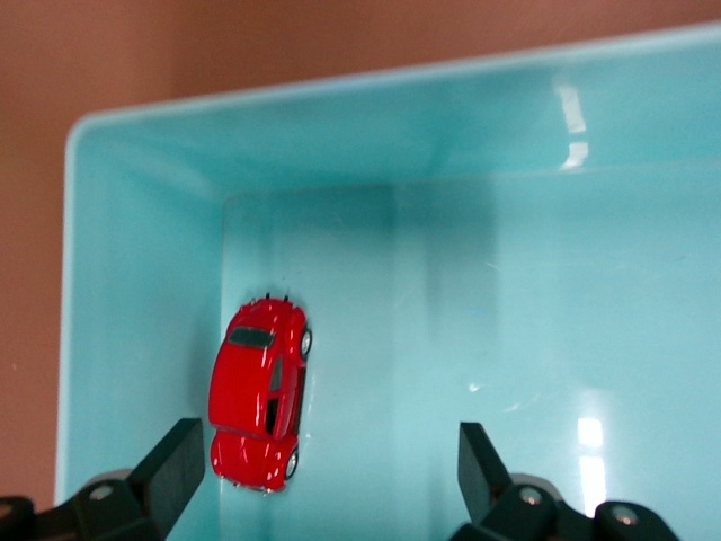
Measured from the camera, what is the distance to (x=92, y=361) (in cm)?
18.7

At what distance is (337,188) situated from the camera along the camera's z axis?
258mm

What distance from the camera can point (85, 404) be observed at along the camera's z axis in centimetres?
18.3

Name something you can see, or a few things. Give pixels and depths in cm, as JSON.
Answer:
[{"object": "beetle", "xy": [259, 392], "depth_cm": 22.4}]

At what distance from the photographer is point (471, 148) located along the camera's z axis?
0.663ft

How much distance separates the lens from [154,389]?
0.722ft

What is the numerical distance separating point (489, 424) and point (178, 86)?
11.63 inches

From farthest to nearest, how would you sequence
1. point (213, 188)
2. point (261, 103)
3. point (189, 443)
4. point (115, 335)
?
point (213, 188) → point (115, 335) → point (261, 103) → point (189, 443)

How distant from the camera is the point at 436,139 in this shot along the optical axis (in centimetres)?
19.3

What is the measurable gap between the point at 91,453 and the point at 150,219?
0.365 ft

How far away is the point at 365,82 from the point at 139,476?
13.8 centimetres

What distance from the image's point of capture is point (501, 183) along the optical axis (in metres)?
0.238

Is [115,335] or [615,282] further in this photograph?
[615,282]

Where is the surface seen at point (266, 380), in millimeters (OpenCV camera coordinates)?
(-50, 56, 225)

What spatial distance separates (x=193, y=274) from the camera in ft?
0.821

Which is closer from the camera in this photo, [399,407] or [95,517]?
[95,517]

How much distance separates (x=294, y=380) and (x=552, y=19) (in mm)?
249

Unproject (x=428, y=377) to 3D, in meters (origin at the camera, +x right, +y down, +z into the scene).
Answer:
(0.037, 0.059, 0.244)
